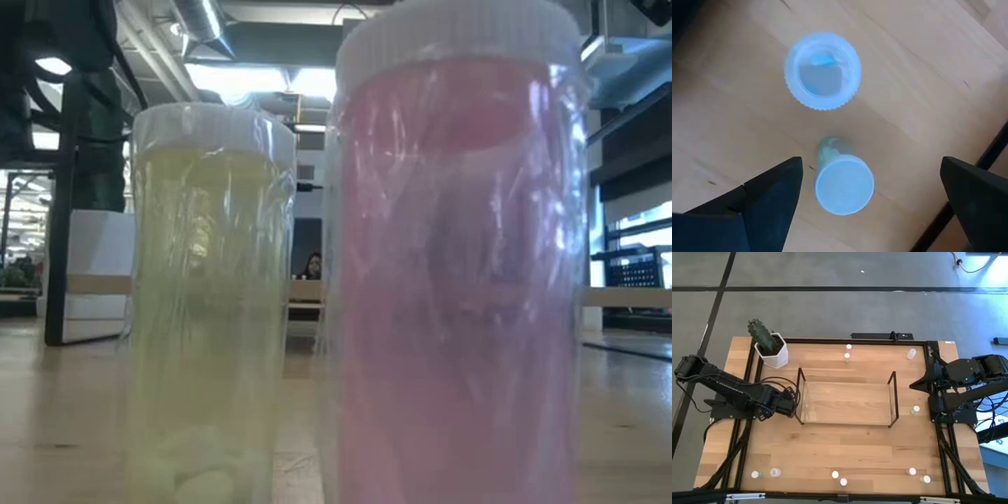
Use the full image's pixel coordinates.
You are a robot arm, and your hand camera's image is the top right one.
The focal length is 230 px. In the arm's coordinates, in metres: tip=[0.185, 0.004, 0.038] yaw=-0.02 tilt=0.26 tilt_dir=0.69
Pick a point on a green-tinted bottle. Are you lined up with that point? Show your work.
Green-tinted bottle: at (843, 183)
Going straight down, the gripper lands at: (868, 167)
Error right in the picture ≈ -0.014 m
Error up in the picture ≈ -0.003 m
Picture right, in the arm's axes = (cos(yaw), sin(yaw)) = (cos(-0.02), sin(-0.02)) = (1.000, -0.020)
Picture up, in the arm's axes = (-sin(yaw), cos(yaw)) = (0.020, 1.000)
Move = error right * picture right + error up * picture up = -0.014 * (1.000, -0.020) + (-0.003) * (0.020, 1.000) = (-0.014, -0.003) m
New position = tip + move = (0.185, 0.004) + (-0.014, -0.003) = (0.171, 0.001) m
Length of the move = sqrt((-0.014)^2 + (-0.003)^2) = 0.014 m
Lined up (within 0.02 m)? 0.014 < 0.02, so yes
